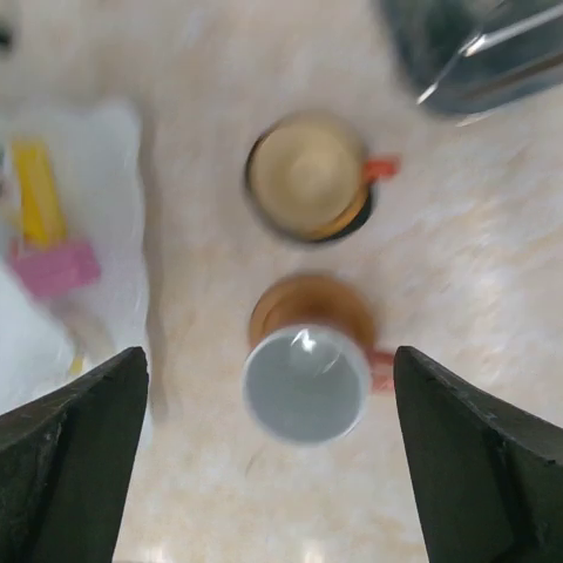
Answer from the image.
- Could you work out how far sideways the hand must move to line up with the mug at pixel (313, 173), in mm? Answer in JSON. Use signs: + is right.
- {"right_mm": 21}
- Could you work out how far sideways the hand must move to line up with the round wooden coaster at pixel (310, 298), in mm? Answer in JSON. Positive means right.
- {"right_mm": 22}
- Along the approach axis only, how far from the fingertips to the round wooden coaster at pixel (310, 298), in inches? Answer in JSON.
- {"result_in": 5.5}
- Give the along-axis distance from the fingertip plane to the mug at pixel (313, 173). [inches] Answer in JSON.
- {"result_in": 6.0}
